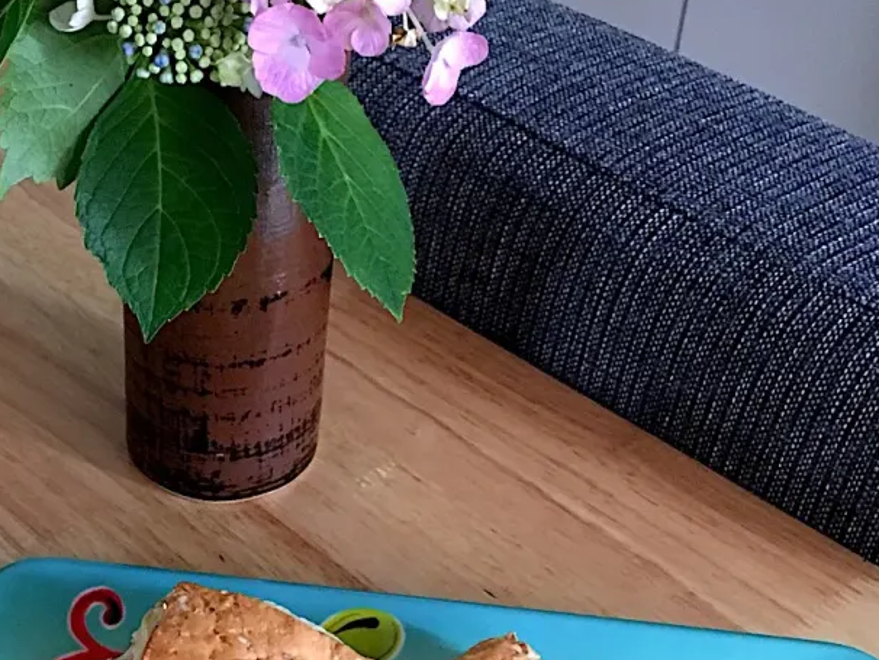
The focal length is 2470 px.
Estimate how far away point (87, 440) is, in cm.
90.4
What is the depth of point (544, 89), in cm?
94.7
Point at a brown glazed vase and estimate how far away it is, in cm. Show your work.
Pixel: (238, 356)
Opposite edges: (196, 496), (267, 103)
Size in the image = √((267 − 196)² + (496 − 103)²) = 399 px
True size ≈ 13.4 cm
Distance from the camera = focal length × true size ÷ size in the image = 2470 × 13.4 ÷ 399 = 83.0 cm
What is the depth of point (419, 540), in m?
0.87
